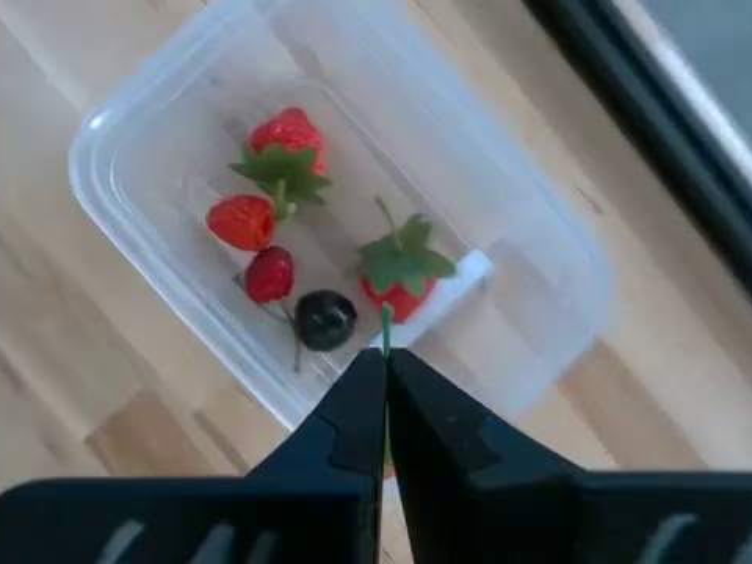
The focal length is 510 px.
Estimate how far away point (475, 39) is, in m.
0.236
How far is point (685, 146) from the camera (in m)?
0.234
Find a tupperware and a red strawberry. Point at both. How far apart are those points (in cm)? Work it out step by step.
Tupperware: at (329, 57), depth ≈ 23.3 cm
Red strawberry: at (240, 216), depth ≈ 21.2 cm
Difference in the image plane ≈ 8.5 cm
Depth difference = 23.3 - 21.2 = 2.1 cm
Straight-line distance = √(difference in the image plane² + depth difference²) = √(8.5² + 2.1²) = 8.8 cm
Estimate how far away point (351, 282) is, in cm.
23.1
